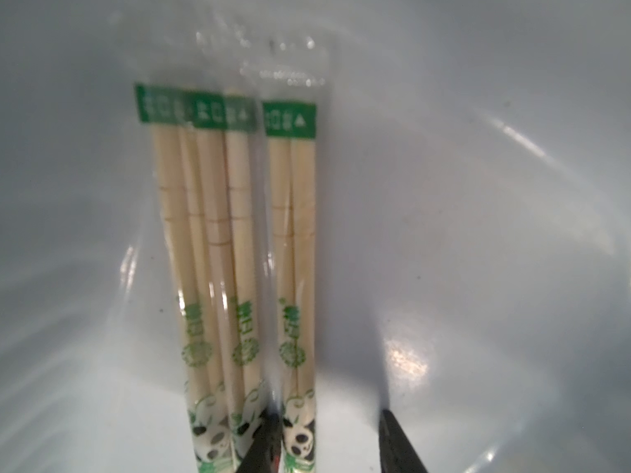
If I'm looking through this camera, how far away is the box floor at column 497, row 247? Give it in inches. Round it.

3

Next, the distance between the point at column 72, row 309 and the box floor at column 497, row 247. Give it in inches. Round it.

5

How much distance separates the camera from the point at column 504, row 422? Give it in inches. Round it.

3

Of the two, the point at column 593, row 222 and the point at column 280, row 470, which one is farther back?

point at column 280, row 470

How far off is the point at column 463, row 346 from whoever took this picture? Give it in inches. Round it.

3

Estimate how far from the lens the point at column 141, row 205 is. Give it in inches. Round it.

3

Give me the range from the camera to the point at column 72, row 309. Give it in inches. Round it.

3

